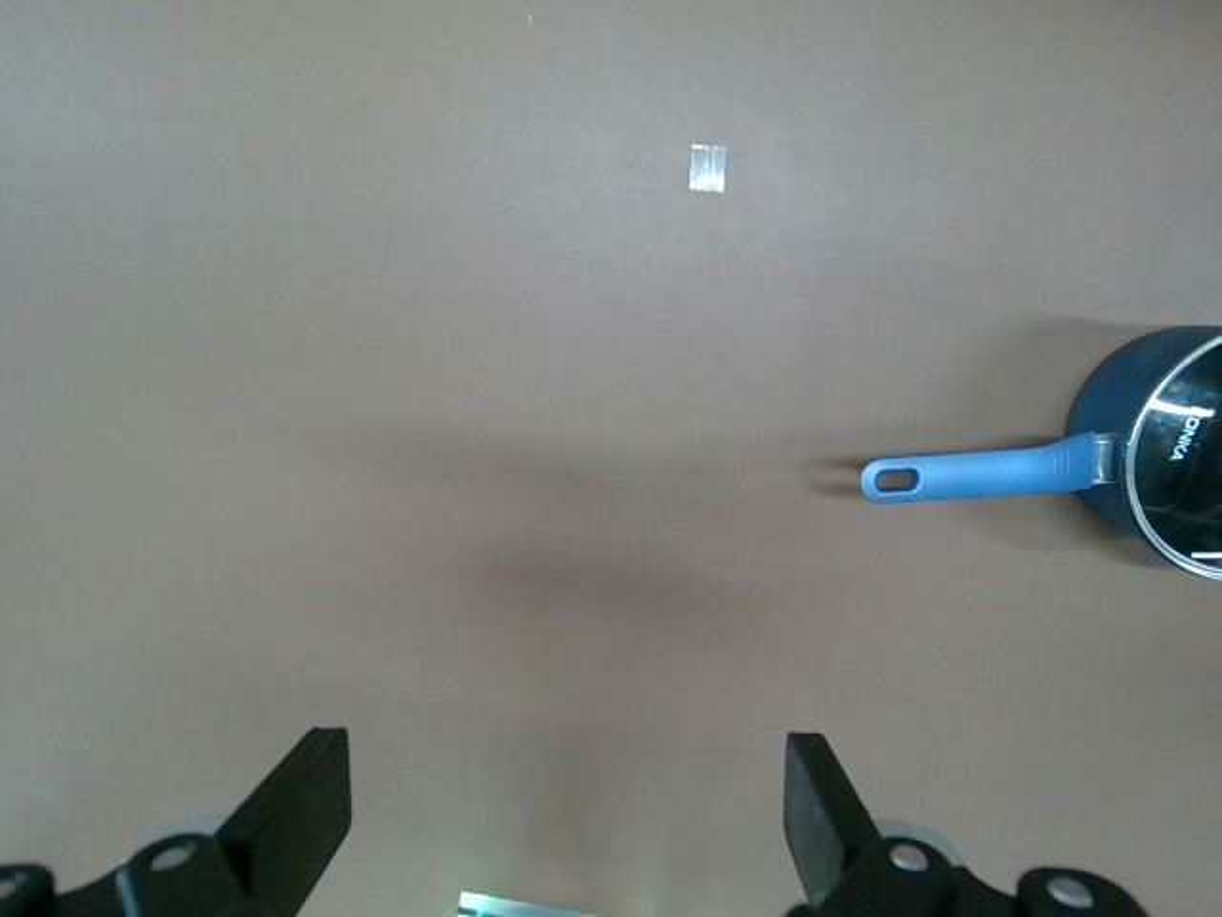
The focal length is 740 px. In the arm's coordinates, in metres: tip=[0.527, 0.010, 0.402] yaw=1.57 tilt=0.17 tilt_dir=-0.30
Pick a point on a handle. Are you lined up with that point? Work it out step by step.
Handle: at (1062, 467)
Going straight down, the gripper lands at: (630, 414)
Error right in the image ≈ 0.284 m
Error up in the image ≈ -0.024 m
Image right, in the arm's axes = (cos(yaw), sin(yaw)) = (cos(1.57), sin(1.57)) = (0.001, 1.000)
Image up, in the arm's axes = (-sin(yaw), cos(yaw)) = (-1.000, 0.001)
Move = error right · image right + error up · image up = 0.284 · (0.001, 1.000) + (-0.024) · (-1.000, 0.001) = (0.024, 0.284) m
Goal = tip + move = (0.527, 0.010) + (0.024, 0.284) = (0.551, 0.294) m
Distance to move = √(0.024² + 0.284²) = 0.285 m
Lined up (within 0.02 m)? 0.285 ≥ 0.02, so no
